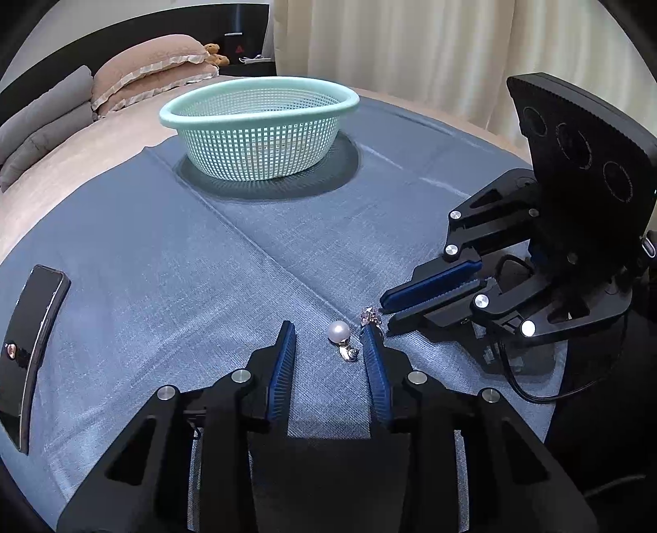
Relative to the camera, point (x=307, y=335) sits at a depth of 12.7cm.
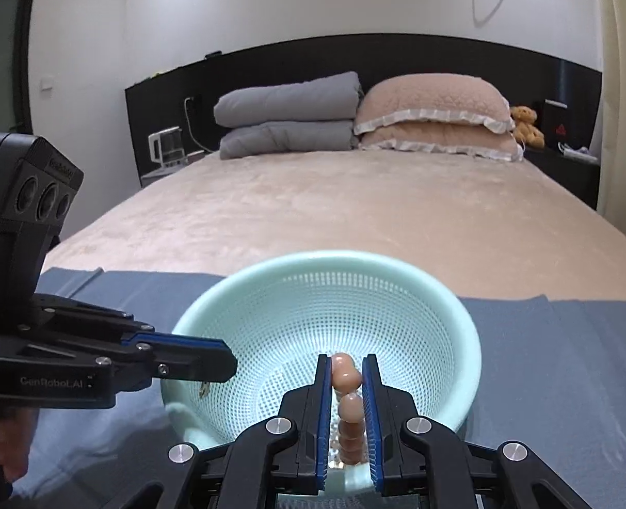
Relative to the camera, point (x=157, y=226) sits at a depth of 64.1cm.
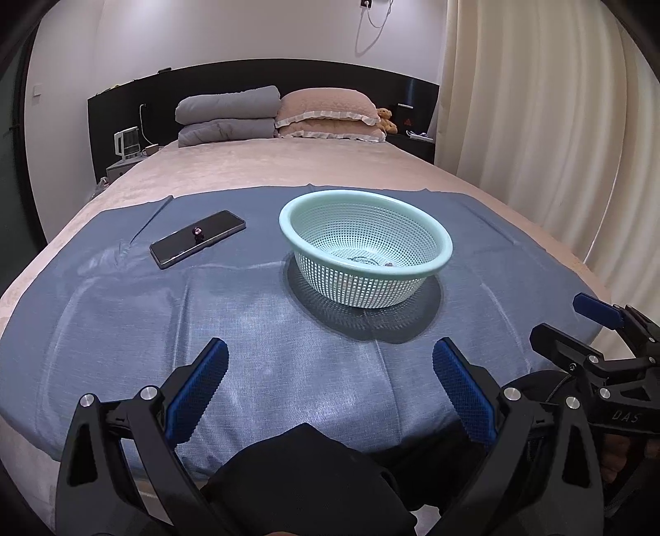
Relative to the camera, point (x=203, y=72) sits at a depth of 124.8cm.
